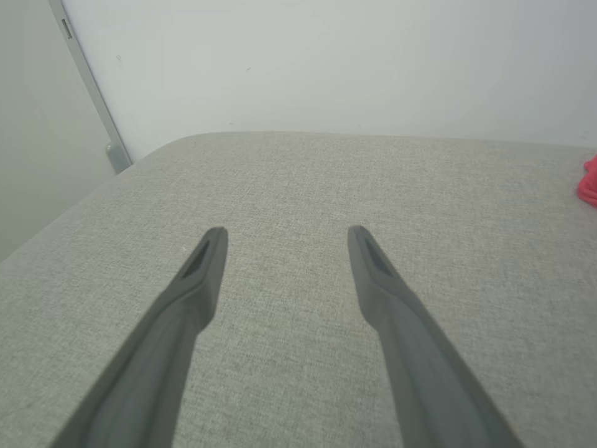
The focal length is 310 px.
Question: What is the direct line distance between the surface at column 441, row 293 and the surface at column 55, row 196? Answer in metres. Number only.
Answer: 0.786

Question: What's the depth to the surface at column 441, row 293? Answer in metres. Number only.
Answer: 0.183

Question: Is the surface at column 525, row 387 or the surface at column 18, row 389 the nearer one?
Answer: surface at column 525, row 387

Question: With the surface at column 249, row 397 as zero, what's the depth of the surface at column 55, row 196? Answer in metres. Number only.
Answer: 0.499

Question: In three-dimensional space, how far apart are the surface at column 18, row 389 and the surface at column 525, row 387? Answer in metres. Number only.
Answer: 0.274

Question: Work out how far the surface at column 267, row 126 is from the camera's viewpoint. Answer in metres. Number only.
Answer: 0.638

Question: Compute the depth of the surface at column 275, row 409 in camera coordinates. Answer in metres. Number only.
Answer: 0.148

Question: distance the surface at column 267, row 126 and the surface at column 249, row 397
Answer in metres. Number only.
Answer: 0.570

